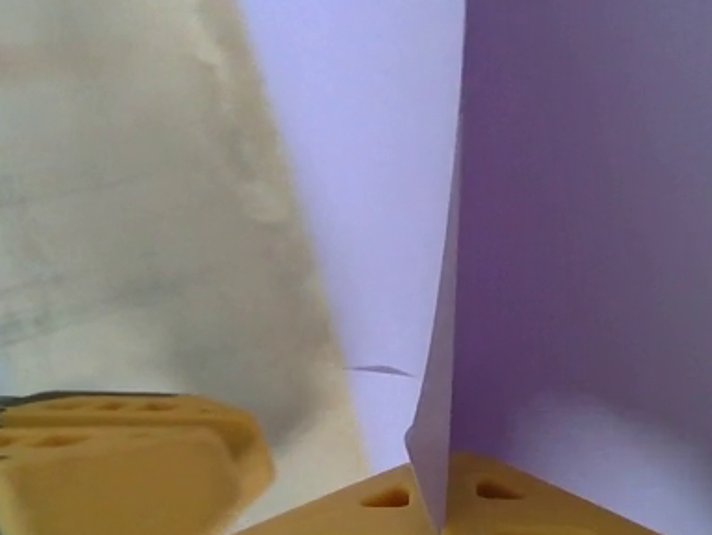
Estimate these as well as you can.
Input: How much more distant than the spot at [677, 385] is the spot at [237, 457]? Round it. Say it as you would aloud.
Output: Seven centimetres.
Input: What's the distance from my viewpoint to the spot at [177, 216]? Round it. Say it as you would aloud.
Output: Twenty-two centimetres.
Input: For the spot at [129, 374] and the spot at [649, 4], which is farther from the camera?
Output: The spot at [129, 374].
